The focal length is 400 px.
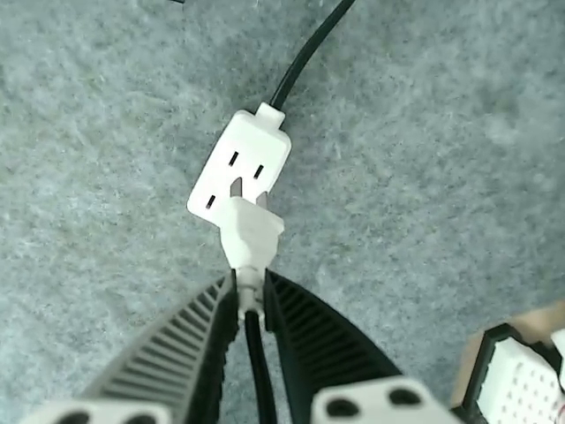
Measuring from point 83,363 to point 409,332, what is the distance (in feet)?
0.616

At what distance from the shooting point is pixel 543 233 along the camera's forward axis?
0.209 meters

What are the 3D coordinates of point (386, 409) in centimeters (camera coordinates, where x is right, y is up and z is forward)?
(1.8, -3.3, 6.8)

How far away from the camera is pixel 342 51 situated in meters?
0.172

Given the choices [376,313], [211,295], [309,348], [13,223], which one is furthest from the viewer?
[376,313]

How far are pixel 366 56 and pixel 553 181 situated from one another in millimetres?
114

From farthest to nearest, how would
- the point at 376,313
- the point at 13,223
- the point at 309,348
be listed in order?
the point at 376,313 → the point at 13,223 → the point at 309,348

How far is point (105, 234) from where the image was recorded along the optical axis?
199 mm

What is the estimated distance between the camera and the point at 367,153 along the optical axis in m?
0.189

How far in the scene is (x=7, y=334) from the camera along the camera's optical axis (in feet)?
0.718

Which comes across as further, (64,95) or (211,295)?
(64,95)

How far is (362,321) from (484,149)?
0.364ft

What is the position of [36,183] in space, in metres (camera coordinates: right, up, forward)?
(-0.115, 0.014, 0.188)

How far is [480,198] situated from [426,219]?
2.8 centimetres

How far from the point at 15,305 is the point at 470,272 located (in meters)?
0.245

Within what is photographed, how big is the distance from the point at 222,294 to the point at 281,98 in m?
0.097

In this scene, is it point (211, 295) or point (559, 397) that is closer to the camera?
point (211, 295)

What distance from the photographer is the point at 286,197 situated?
196mm

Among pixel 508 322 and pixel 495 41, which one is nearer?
pixel 495 41

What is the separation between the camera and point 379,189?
19.6 centimetres

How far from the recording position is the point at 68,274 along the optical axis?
0.206 m

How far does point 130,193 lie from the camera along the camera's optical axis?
0.629 ft

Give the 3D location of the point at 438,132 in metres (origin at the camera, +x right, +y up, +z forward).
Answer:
(0.074, 0.037, 0.187)
